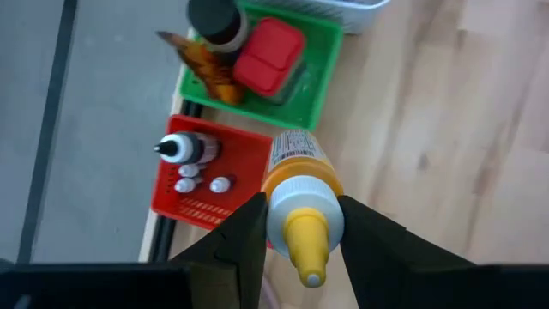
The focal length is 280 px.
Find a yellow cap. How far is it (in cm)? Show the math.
Pixel: (305, 228)
Opposite edges: (306, 208), (306, 286)
Apparent size = 286 - 208 = 78 px
True size: about 2.4 cm
Distance from the camera = focal length * true size / apparent size = 280 * 2.4 / 78 = 8.6 cm
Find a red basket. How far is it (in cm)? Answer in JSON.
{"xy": [201, 207], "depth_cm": 34.3}
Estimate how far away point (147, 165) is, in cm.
125.7
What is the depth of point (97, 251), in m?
1.31
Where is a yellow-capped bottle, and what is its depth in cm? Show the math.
Pixel: (302, 188)
Opposite edges: (269, 210), (339, 207)
Apparent size = sqrt((339 - 269)^2 + (210 - 207)^2) = 70 px
True size: about 2.3 cm
Distance from the camera = focal length * true size / apparent size = 280 * 2.3 / 70 = 9.2 cm
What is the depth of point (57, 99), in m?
1.32
